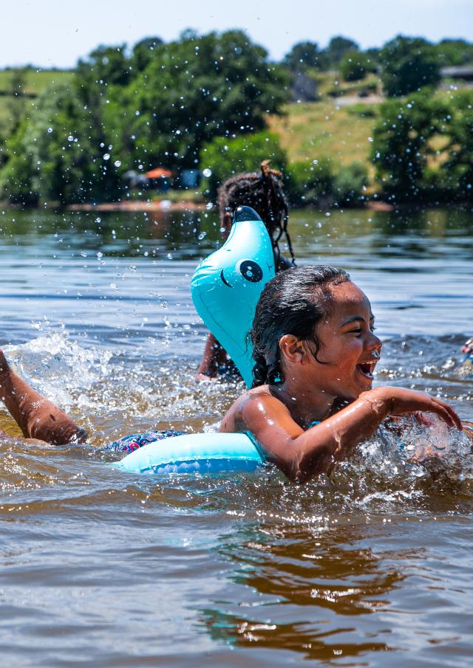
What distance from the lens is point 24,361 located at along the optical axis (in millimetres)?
7102

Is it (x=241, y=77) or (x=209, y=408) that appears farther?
(x=241, y=77)

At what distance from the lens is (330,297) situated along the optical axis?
3.70m

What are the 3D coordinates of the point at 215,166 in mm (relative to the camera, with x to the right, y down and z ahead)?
(-1322, -10527, 59875)

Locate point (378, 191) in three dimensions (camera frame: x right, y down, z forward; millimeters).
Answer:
(8256, -8278, 55375)

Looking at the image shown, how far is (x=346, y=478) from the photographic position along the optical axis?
12.9 ft

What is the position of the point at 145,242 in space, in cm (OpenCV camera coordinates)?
(-218, -219, 2277)

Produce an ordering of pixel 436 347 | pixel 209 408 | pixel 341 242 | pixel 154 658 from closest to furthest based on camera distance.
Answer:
pixel 154 658, pixel 209 408, pixel 436 347, pixel 341 242

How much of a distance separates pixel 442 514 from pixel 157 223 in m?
30.2

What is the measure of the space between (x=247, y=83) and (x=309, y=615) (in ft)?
208

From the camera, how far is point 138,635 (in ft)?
8.52

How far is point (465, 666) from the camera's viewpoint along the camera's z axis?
2455 millimetres

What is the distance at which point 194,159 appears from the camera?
65500 mm

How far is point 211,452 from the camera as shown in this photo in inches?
150

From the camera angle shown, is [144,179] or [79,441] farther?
[144,179]

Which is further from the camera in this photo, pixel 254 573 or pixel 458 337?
pixel 458 337

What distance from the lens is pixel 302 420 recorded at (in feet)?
12.5

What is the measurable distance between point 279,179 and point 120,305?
16.9ft

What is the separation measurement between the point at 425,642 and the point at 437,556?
0.66 m

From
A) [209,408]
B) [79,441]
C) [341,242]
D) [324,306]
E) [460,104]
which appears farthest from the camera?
[460,104]

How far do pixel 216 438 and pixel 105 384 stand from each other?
3207 mm

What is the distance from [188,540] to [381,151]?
5752 centimetres

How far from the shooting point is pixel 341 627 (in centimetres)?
263
